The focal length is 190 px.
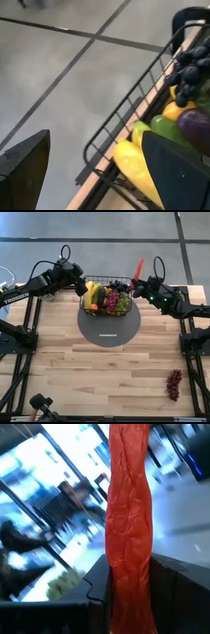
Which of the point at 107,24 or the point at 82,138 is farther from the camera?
the point at 107,24

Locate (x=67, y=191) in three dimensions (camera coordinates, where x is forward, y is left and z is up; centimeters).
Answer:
(121.3, 24.8, -57.0)

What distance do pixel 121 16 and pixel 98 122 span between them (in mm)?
1317

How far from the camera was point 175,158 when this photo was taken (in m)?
0.08

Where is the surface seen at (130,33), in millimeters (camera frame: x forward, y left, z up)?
(1891, -242, 699)

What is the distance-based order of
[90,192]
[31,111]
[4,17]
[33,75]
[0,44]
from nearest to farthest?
1. [90,192]
2. [31,111]
3. [33,75]
4. [0,44]
5. [4,17]

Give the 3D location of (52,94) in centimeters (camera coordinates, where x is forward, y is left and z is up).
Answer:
(176.6, 50.7, 10.3)

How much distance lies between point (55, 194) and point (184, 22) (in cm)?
121.2

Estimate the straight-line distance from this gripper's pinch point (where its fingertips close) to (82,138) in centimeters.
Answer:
132.0

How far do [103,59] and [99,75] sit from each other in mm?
194

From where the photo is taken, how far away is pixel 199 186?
0.07 m

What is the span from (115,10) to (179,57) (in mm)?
2184

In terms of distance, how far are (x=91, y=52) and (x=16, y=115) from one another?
0.98m

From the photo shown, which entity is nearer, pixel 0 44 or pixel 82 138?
pixel 82 138

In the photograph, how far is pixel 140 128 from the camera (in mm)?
281

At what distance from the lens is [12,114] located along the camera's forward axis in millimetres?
1783

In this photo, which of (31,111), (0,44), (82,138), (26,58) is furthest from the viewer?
(0,44)

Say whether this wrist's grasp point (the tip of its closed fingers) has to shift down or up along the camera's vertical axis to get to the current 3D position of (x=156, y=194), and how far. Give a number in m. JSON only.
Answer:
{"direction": "down", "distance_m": 0.071}

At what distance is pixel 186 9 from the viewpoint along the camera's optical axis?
0.46 meters

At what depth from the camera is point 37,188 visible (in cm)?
8.2

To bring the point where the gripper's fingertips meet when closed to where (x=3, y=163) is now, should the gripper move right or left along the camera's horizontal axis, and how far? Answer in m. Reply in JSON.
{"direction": "left", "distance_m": 0.032}

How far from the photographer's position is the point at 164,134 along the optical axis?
0.25 meters

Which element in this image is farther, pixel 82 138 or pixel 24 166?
pixel 82 138

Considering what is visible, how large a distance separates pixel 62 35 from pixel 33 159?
7.951 feet

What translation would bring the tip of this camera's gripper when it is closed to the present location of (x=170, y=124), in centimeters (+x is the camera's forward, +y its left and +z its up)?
(14.6, -8.7, -0.5)

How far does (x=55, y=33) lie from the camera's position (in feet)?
7.75

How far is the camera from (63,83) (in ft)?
5.89
